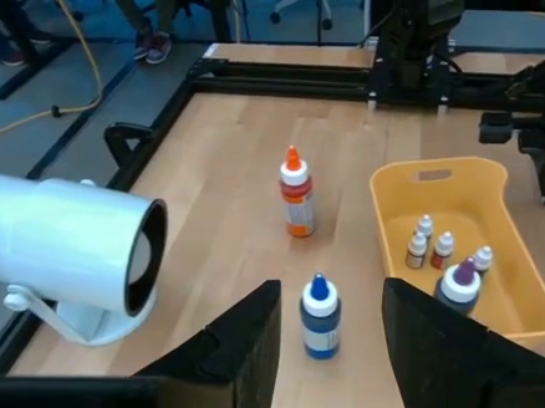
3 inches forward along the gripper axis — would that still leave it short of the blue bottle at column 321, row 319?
Yes

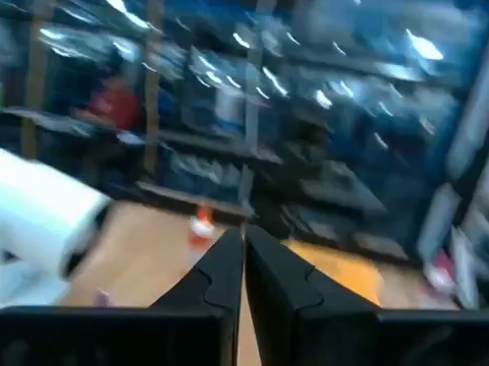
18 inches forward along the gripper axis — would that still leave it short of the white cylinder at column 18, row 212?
No

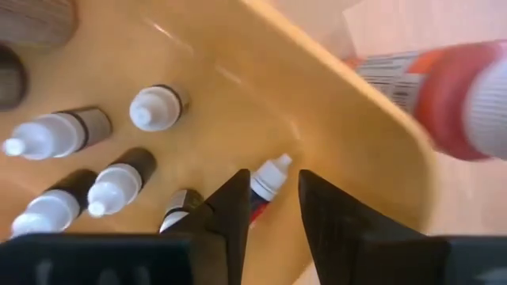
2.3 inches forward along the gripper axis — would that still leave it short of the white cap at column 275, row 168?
No

